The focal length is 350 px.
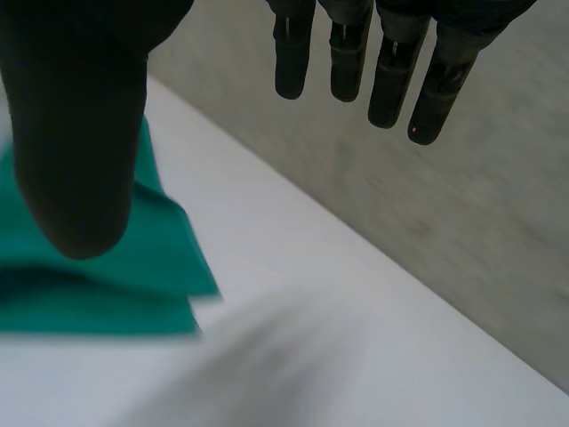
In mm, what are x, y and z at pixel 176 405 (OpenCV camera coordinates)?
(-69, 127, 227)

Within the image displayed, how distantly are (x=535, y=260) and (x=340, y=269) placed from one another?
10.95 inches

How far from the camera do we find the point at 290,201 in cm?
56.7

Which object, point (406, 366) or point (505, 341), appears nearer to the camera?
point (406, 366)

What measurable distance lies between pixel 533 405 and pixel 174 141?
0.595 metres

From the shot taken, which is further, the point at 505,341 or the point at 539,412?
the point at 505,341

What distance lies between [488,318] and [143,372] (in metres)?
0.501

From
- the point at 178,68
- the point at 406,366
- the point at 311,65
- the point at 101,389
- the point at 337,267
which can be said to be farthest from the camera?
the point at 178,68

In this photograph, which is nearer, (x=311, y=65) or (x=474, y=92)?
(x=474, y=92)

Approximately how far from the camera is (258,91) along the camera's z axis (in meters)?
0.693

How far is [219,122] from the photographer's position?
2.478 ft

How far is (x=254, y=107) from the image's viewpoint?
0.702 m

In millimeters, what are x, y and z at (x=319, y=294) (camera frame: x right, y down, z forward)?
(42, 93, 388)

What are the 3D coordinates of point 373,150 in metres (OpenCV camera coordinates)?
(0.154, -0.100, 0.584)

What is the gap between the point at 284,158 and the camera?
68.1 cm

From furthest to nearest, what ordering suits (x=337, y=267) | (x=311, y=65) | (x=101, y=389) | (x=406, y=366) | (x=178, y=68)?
(x=178, y=68)
(x=311, y=65)
(x=337, y=267)
(x=406, y=366)
(x=101, y=389)

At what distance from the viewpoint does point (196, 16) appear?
75.2 centimetres

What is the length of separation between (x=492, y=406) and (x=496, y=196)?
27.5 centimetres

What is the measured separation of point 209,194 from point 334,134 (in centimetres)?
26.9

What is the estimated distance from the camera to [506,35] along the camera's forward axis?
1.525 feet

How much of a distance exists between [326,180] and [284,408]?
0.442 m

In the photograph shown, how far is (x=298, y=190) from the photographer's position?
623mm

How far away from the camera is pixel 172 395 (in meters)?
0.231
